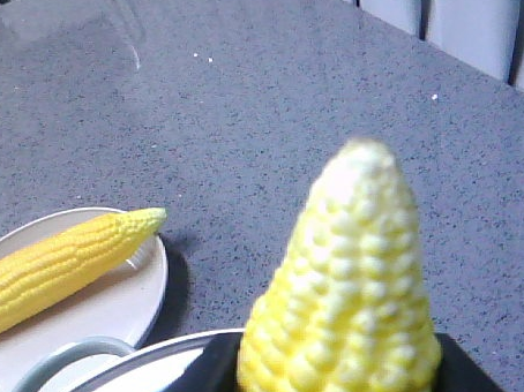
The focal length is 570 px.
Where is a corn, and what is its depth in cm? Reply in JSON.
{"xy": [38, 276], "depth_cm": 42.1}
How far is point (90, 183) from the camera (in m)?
0.57
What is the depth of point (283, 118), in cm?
59.2
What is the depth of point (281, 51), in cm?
68.4
